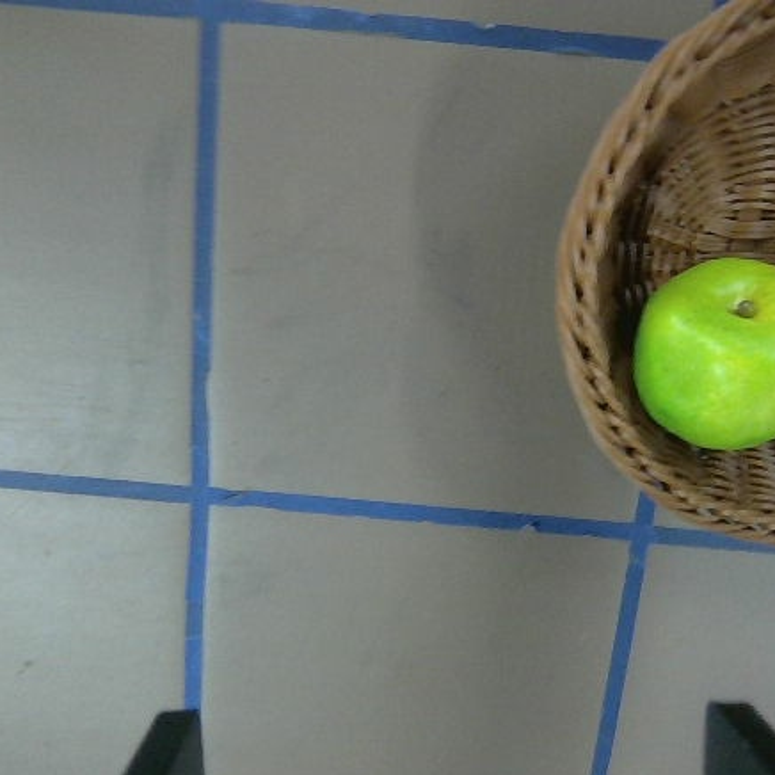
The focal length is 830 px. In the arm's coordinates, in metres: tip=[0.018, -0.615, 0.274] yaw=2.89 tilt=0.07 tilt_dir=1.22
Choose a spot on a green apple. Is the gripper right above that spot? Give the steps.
Green apple: at (733, 354)
Where the gripper would land: (415, 444)
Offset right in the picture ~ 0.127 m
Offset up in the picture ~ 0.051 m
Picture right, in the arm's axes = (cos(yaw), sin(yaw)) = (cos(2.89), sin(2.89)) = (-0.969, 0.249)
Picture up, in the arm's axes = (-sin(yaw), cos(yaw)) = (-0.249, -0.969)
Move = offset right * picture right + offset up * picture up = 0.127 * (-0.969, 0.249) + 0.051 * (-0.249, -0.969) = (-0.136, -0.018) m
Target = tip + move = (0.018, -0.615) + (-0.136, -0.018) = (-0.118, -0.633) m
Distance to move = sqrt((-0.136)**2 + (-0.018)**2) = 0.137 m
Lined up (within 0.02 m)? 0.137 >= 0.02, so no
